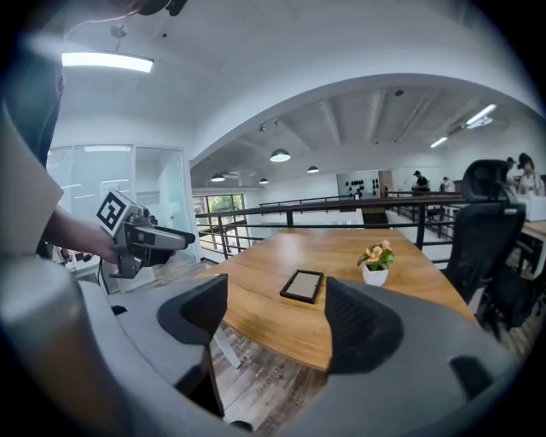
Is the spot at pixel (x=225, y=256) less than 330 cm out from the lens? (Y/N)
Y.
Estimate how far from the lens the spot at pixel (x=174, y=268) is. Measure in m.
2.098
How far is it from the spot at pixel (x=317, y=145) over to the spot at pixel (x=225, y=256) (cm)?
550.0
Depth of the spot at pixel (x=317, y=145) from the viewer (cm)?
507.4
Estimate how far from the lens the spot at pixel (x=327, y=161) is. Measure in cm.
538.2
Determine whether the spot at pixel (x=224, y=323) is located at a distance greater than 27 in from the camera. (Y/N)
N.
